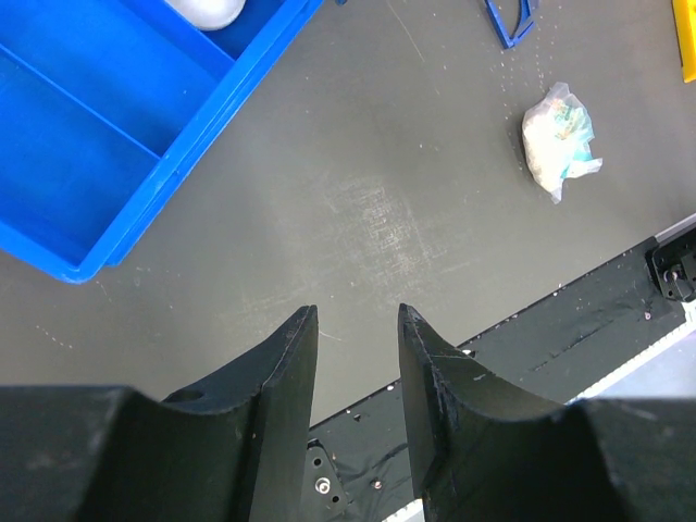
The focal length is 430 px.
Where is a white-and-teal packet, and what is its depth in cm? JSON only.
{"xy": [558, 139], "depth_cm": 39.4}
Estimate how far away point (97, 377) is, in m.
0.326
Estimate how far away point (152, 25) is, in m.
0.319
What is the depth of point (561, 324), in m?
0.448
